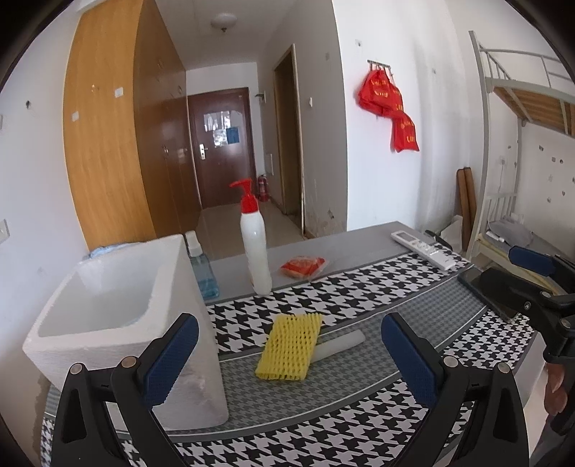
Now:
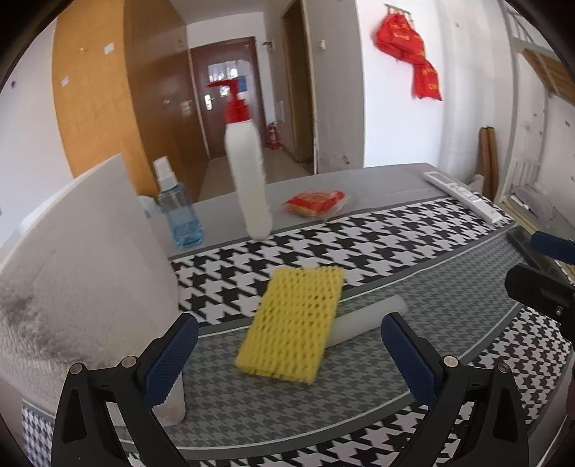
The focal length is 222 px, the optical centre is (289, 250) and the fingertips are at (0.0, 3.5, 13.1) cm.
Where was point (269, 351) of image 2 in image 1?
[277, 363]
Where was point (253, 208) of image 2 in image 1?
[259, 274]
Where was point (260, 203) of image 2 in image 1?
[264, 270]
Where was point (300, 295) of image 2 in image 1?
[294, 331]
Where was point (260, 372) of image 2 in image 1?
[271, 376]
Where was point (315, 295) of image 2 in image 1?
[304, 331]
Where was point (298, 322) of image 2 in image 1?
[294, 346]
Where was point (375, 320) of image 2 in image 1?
[343, 346]
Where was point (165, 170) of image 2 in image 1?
[194, 242]
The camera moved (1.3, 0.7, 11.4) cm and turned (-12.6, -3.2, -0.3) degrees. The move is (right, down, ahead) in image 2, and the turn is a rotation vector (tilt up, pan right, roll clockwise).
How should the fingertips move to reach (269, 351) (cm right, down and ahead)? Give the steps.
Match in image 1: (277, 363)
Lens distortion: too large to triangulate
Depth ≈ 14.4 cm
Right of the camera ≈ -1.4 cm
Down from the camera ≈ 7.1 cm
Offset = (right, down, depth) - fingertips = (-1.4, 7.1, 14.4) - (0.0, 3.5, 13.1) = (-1.4, 3.6, 1.3) cm
Would closing now pinch that exact spot? no
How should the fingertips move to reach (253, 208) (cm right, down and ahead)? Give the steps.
Match in image 1: (259, 274)
Lens distortion: small
With the camera's turn undone = (259, 274) rotated by (12.6, 3.2, 0.3) degrees = (272, 225)
Disparity in x = 272 - 253 = 19 px
Pixels from centre = 272 - 289 = -17 px
Depth = (focal length · move right - pixels from centre · move ahead) / disparity = (222 · 1.3 - (-17) · 11.4) / 19 = (288.6 - (-193.8)) / 19 = 482.4 / 19 = 25.4 cm
Right of the camera = (x - centre x) · depth / focal length = (253 - 289) · 25.4 / 222 = -4.1 cm
Down from the camera = (y - centre y) · depth / focal length = (208 - 250) · 25.4 / 222 = -4.8 cm
Offset = (right, down, depth) - fingertips = (-4.1, -4.8, 25.4) - (0.0, 3.5, 13.1) = (-4.1, -8.3, 12.3) cm
Would closing now pinch that exact spot? no
